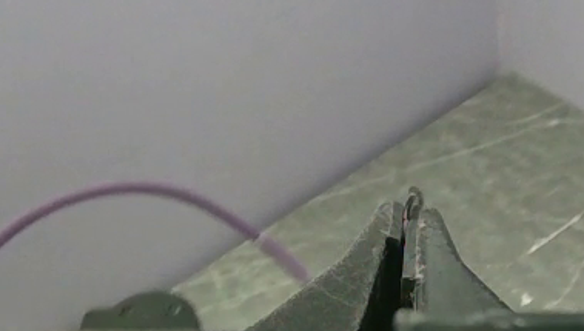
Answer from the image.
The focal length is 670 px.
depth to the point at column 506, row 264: 73.8 centimetres
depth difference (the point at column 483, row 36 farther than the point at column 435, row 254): 85.9 centimetres
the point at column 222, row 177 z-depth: 87.4 centimetres
